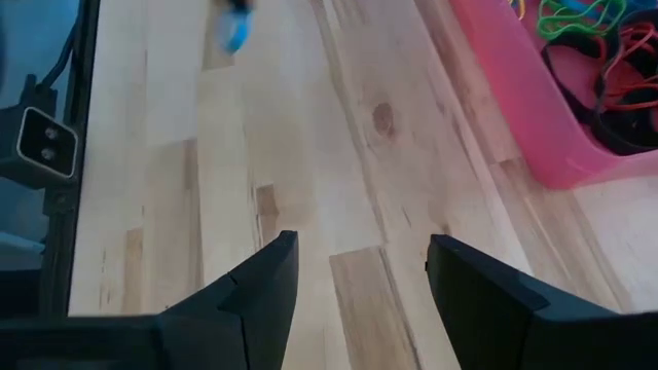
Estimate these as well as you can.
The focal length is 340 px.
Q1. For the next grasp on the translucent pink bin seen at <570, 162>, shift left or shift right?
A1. right

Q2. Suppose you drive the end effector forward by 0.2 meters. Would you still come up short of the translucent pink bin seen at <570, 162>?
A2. no

